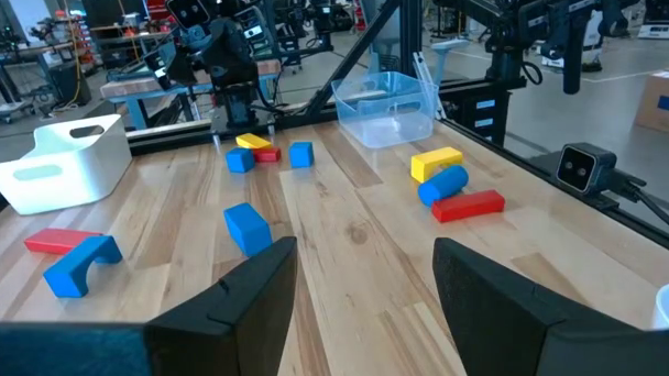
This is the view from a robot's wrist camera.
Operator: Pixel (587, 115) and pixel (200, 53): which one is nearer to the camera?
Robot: pixel (200, 53)
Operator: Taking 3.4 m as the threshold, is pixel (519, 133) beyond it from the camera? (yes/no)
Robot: No
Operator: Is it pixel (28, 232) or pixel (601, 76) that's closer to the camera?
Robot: pixel (28, 232)
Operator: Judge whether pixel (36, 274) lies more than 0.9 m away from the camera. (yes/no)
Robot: No
